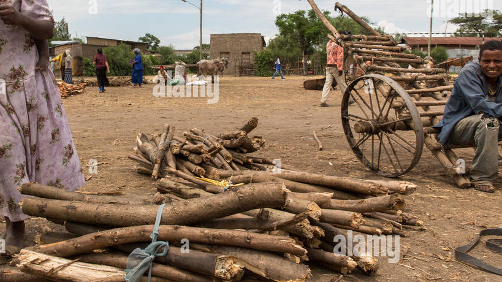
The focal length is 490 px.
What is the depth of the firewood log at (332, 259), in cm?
279.5
